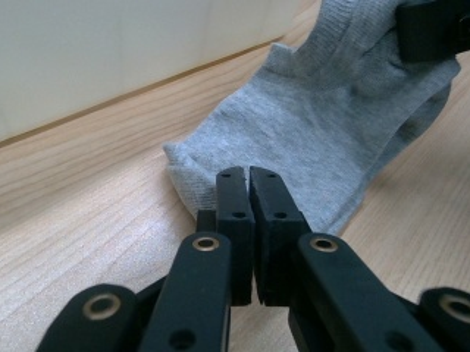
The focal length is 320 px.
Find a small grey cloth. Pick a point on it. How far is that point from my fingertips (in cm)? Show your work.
Where the fingertips would meet: pixel (241, 197), depth ≈ 11.4 cm
Small grey cloth: pixel (334, 106), depth ≈ 15.7 cm
Ahead = object depth - fingertip depth = 15.7 - 11.4 = 4.3 cm
Right of the fingertips ≈ 4.9 cm
Down from the fingertips ≈ -4.2 cm
Total distance = sqrt(ahead^2 + right^2 + down^2) = sqrt(4.3^2 + 4.9^2 + (-4.2)^2) = 7.8 cm
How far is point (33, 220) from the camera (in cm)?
12.1
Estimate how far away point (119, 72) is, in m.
0.158
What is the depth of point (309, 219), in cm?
12.4
